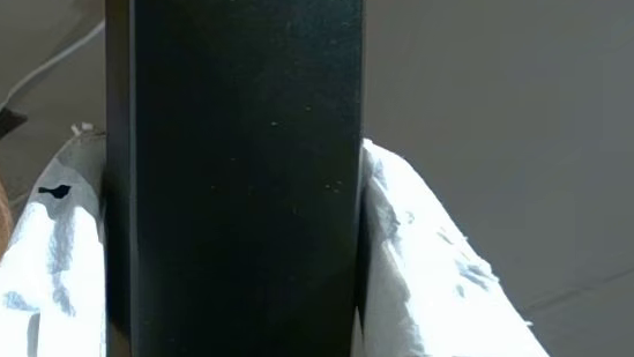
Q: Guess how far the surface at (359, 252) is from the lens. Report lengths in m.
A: Roughly 0.120 m.
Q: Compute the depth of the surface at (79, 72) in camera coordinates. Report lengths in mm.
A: Its depth is about 1047 mm.
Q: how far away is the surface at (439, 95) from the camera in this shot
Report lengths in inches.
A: The depth is 43.3 in.
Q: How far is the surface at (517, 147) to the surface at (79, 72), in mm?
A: It's about 609 mm.
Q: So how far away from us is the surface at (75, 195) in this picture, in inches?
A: About 4.3 in from the camera.
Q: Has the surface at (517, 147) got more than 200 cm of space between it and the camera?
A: no
